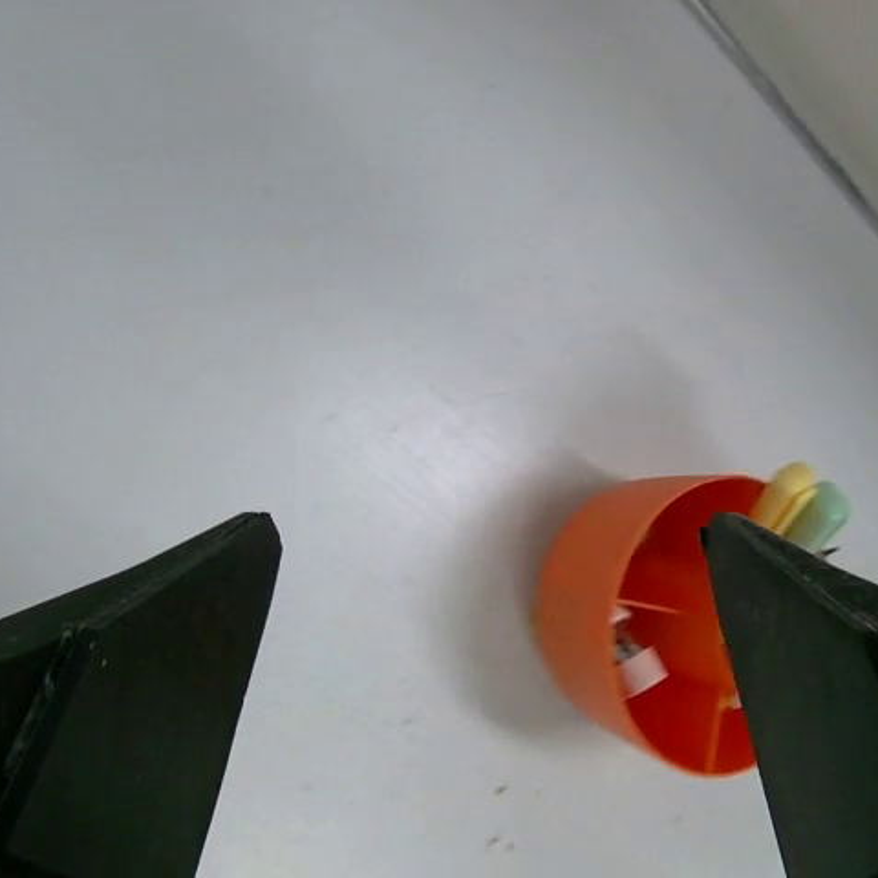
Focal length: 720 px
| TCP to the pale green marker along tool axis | 111 mm |
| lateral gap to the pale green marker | Right: 155 mm |
